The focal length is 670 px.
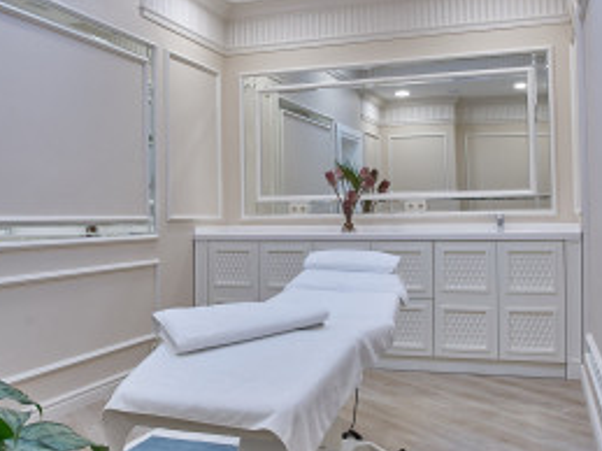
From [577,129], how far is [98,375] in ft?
10.8

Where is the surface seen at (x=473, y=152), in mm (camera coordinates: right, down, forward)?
(1197, -516, 4711)

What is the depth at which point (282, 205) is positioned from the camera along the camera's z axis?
5.11 m

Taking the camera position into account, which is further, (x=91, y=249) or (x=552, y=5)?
(x=552, y=5)

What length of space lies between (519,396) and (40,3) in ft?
10.6

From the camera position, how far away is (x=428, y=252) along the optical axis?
4.34 m

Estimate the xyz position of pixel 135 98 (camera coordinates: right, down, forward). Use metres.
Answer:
(-1.02, -0.78, 4.08)

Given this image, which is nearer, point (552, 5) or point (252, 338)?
point (252, 338)

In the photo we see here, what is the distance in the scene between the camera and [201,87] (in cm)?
491

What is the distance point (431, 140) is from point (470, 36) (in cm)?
77

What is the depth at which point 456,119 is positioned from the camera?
15.6 ft

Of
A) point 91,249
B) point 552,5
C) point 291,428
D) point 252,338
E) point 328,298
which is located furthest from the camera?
point 552,5

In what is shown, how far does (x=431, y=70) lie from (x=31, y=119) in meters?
2.79

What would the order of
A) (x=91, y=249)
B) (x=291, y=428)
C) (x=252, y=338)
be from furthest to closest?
1. (x=91, y=249)
2. (x=252, y=338)
3. (x=291, y=428)

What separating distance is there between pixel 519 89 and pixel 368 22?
118 centimetres

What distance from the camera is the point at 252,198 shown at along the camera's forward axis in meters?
5.19

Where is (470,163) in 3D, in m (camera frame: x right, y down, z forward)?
(1.18, -0.43, 4.71)

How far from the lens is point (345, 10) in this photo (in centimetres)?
493

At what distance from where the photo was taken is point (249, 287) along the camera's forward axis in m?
4.70

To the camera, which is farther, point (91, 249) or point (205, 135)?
point (205, 135)

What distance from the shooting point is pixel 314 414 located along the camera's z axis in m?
1.94

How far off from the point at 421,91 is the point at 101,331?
2.75 m

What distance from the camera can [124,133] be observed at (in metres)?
3.97
